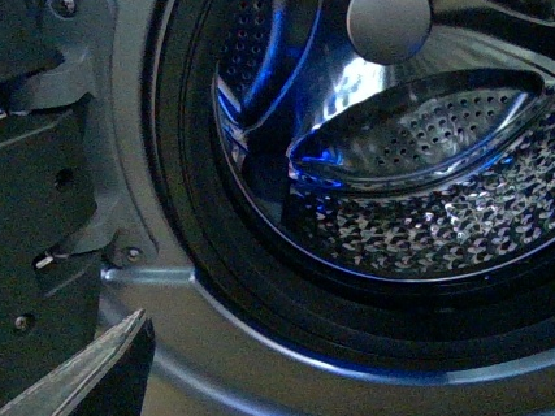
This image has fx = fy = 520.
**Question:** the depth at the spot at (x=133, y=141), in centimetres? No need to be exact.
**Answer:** approx. 28 cm

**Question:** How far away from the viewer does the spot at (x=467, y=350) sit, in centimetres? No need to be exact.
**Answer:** approx. 37 cm

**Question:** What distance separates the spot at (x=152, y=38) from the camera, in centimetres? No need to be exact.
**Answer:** approx. 25 cm

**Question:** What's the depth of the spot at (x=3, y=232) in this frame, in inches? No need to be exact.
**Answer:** approx. 9 in

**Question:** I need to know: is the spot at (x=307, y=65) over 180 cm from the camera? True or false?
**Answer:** false

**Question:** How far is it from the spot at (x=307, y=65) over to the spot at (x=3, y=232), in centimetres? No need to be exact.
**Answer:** approx. 55 cm

